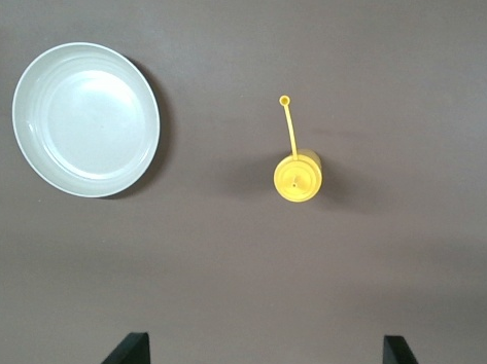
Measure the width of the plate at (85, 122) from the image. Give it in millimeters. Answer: 198 mm
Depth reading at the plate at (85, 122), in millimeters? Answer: 537 mm
